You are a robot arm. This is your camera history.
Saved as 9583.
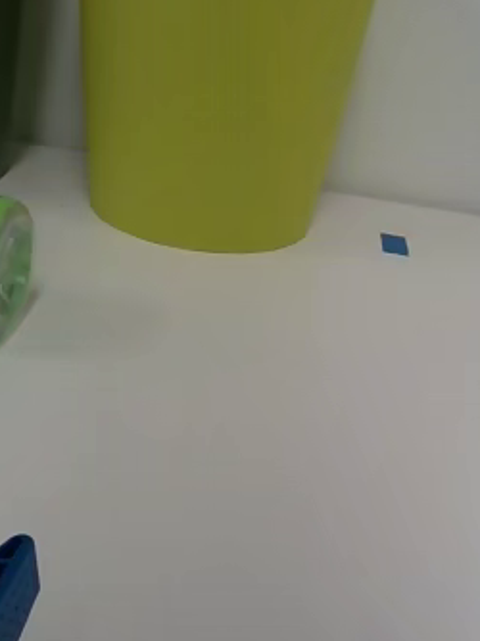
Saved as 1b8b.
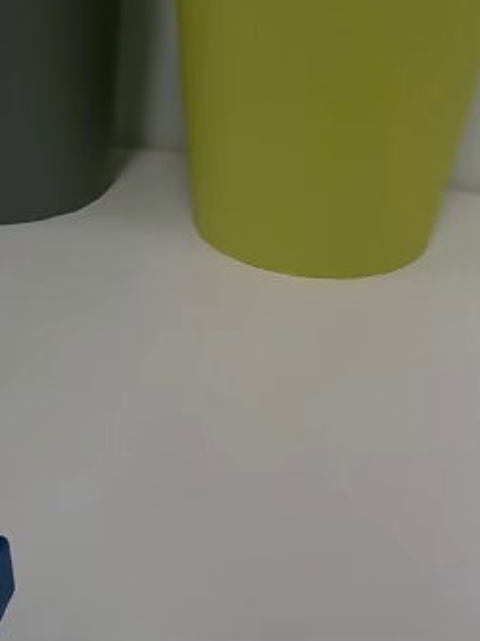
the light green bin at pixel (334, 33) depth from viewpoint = 36 cm.
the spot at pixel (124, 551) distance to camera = 26 cm.
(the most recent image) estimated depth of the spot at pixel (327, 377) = 36 cm.
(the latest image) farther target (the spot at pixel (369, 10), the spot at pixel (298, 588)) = The spot at pixel (369, 10).
